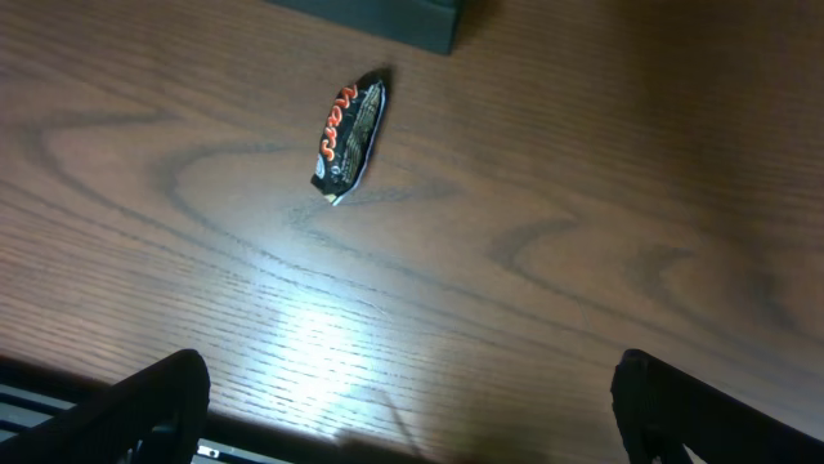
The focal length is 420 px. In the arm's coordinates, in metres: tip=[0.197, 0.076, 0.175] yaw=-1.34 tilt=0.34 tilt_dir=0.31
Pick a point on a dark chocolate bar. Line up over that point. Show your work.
Dark chocolate bar: at (353, 121)
Where the gripper would land: (416, 258)
Offset right in the image: about -0.038 m
Offset up in the image: about 0.086 m
Image right, in the arm's axes = (cos(yaw), sin(yaw)) = (cos(-1.34), sin(-1.34)) = (0.229, -0.973)
Image up, in the arm's axes = (-sin(yaw), cos(yaw)) = (0.973, 0.229)
Move = offset right * image right + offset up * image up = -0.038 * (0.229, -0.973) + 0.086 * (0.973, 0.229) = (0.075, 0.057) m
New position = tip + move = (0.197, 0.076) + (0.075, 0.057) = (0.272, 0.133) m
Length of the move = sqrt(0.075^2 + 0.057^2) = 0.094 m
Lined up before moving (within 0.02 m)? 0.094 >= 0.02, so no
